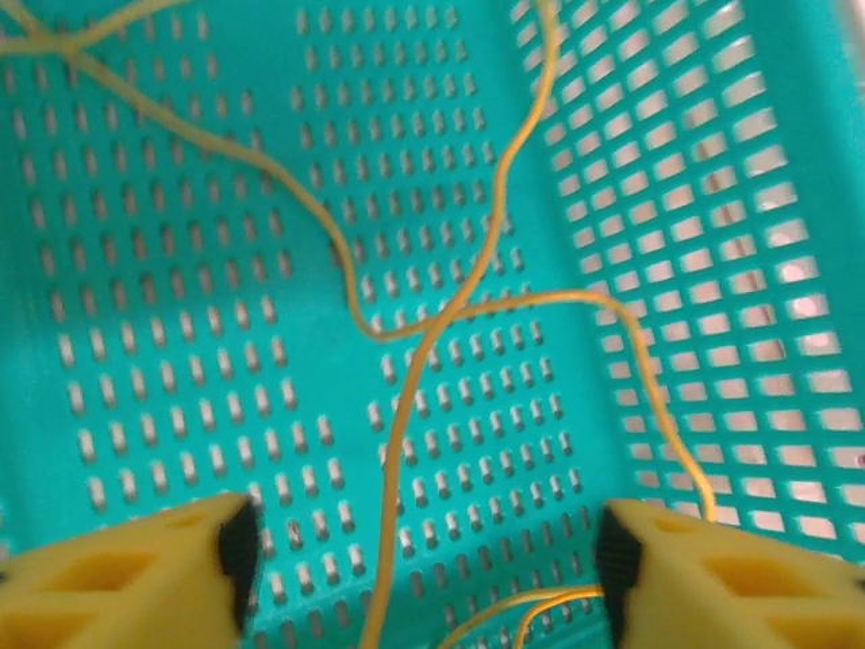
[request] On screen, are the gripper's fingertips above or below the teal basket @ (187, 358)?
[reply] In the picture, the gripper's fingertips are below the teal basket @ (187, 358).
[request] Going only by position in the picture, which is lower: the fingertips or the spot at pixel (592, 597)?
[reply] The spot at pixel (592, 597) is lower in the picture.
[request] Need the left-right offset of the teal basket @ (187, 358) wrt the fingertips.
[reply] 7.9 cm left, more or less.
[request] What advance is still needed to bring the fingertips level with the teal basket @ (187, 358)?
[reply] 8.2 cm more.
